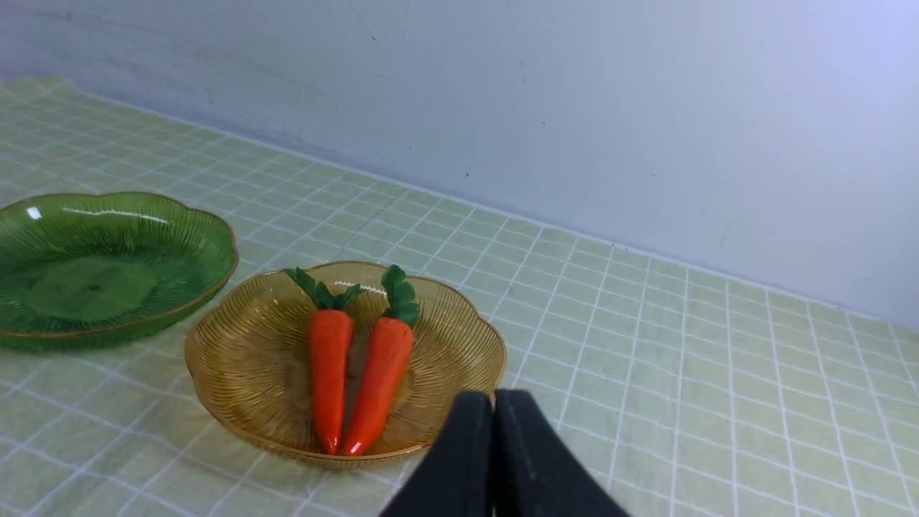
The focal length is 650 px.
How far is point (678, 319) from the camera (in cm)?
73.1
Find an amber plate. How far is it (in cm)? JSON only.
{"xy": [247, 352], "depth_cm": 54.5}
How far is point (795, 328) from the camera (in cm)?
75.8
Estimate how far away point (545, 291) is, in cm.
73.6
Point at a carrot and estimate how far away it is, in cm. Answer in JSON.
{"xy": [390, 334], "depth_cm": 55.1}
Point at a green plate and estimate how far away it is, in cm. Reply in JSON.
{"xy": [119, 259], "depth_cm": 64.5}
